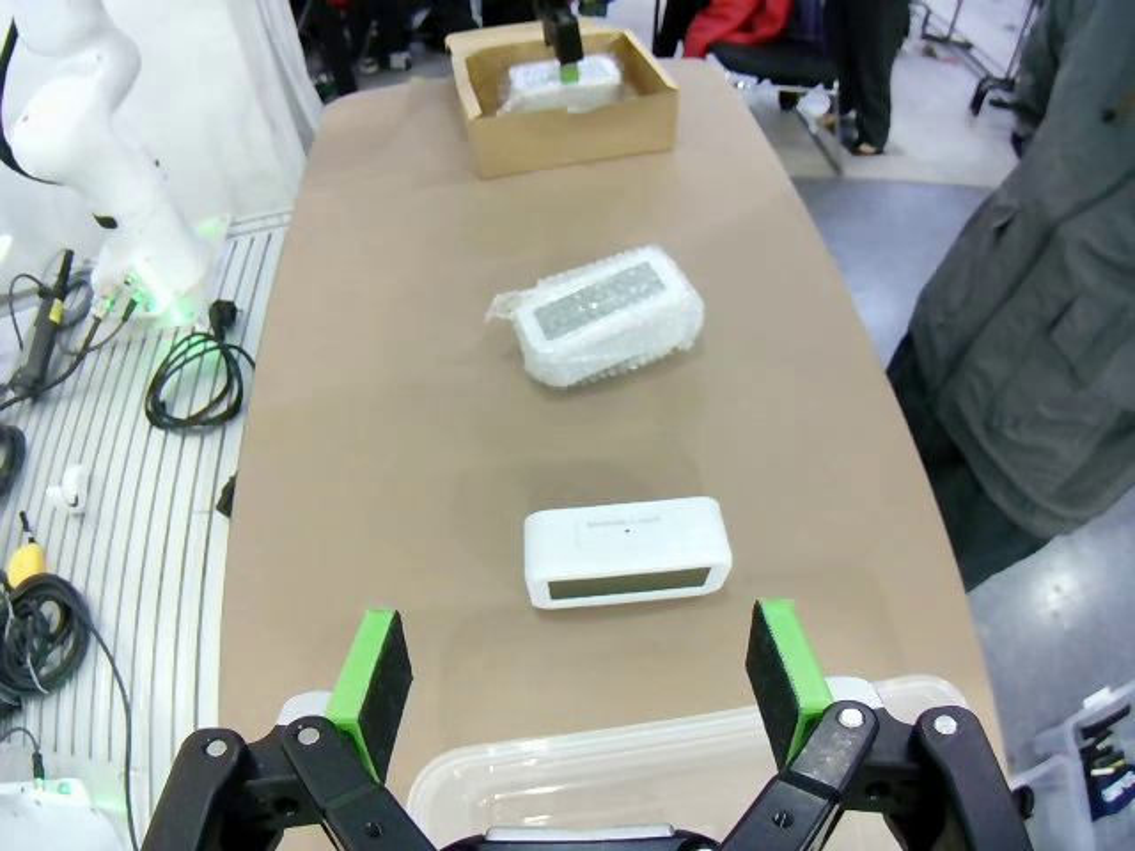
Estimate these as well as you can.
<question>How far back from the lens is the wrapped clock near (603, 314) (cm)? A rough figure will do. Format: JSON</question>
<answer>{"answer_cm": 52}</answer>
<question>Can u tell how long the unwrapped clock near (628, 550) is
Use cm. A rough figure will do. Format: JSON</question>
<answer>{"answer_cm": 13}</answer>
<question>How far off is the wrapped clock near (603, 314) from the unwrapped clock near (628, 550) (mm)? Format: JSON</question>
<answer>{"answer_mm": 206}</answer>
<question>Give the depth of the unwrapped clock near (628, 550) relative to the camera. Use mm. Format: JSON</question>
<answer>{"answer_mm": 405}</answer>
